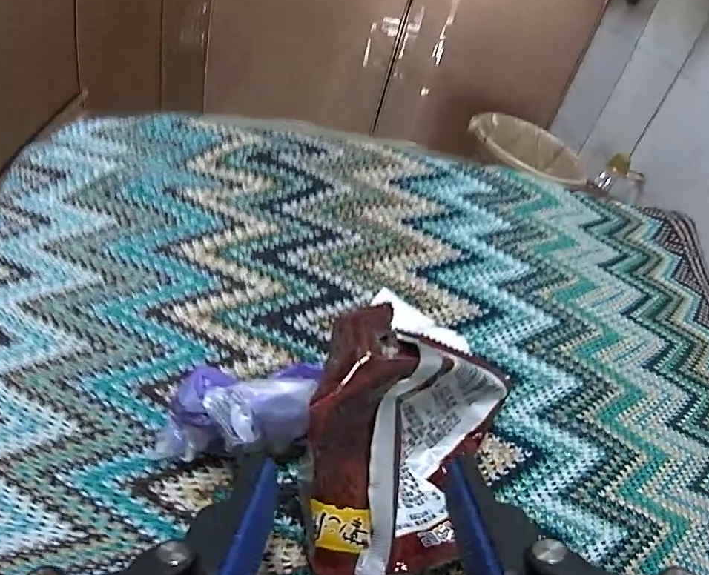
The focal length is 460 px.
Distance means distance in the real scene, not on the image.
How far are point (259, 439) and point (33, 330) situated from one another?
13.1cm

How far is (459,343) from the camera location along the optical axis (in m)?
0.204

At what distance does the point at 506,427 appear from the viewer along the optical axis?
200mm

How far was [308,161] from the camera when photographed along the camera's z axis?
301 millimetres

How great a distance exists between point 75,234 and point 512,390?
255 mm

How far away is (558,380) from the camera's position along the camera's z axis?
0.226 m

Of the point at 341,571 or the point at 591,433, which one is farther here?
the point at 591,433

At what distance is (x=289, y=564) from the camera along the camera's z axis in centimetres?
14.0

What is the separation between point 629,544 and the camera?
0.165 metres

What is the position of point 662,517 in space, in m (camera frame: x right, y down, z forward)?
(0.167, 0.117, 0.178)

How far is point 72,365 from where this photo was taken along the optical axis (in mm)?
173

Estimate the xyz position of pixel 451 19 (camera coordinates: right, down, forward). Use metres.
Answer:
(0.221, -0.642, 0.925)

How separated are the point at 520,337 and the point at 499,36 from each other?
991 mm

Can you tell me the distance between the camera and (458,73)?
103.1 centimetres

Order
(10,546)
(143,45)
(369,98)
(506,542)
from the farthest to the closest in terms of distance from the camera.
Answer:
(369,98)
(143,45)
(10,546)
(506,542)

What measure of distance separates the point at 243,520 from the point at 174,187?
0.748ft

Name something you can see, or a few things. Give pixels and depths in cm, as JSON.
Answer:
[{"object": "zigzag rug", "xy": [516, 261], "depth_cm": 28.6}, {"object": "torn dark-red snack wrapper", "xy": [368, 439], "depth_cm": 14.0}, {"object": "purple crumpled bag", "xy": [236, 412], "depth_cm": 14.5}, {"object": "lined waste bin", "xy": [525, 150], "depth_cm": 103.1}]

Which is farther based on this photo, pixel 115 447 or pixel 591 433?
pixel 591 433
